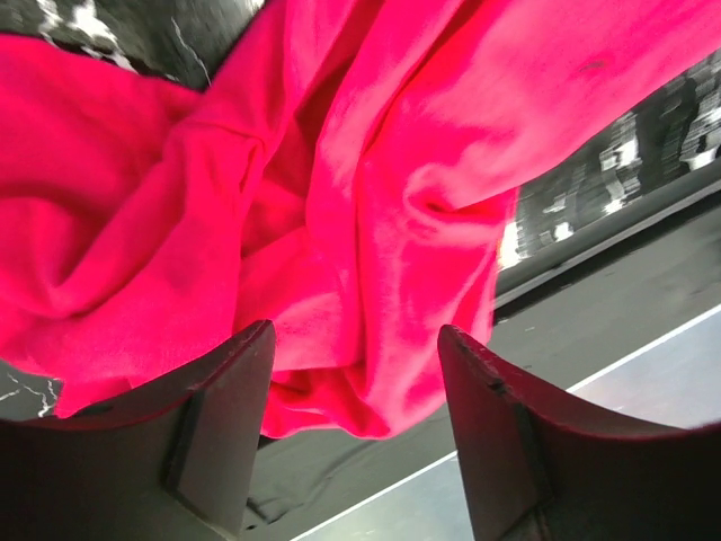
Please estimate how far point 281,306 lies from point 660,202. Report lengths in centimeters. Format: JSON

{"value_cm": 26.8}

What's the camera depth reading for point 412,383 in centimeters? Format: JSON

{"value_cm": 20.2}

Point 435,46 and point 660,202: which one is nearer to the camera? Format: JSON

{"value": "point 435,46"}

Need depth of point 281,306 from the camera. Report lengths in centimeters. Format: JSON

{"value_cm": 17.4}

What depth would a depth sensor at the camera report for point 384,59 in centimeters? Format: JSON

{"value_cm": 15.8}

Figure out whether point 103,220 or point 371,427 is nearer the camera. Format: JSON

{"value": "point 103,220"}

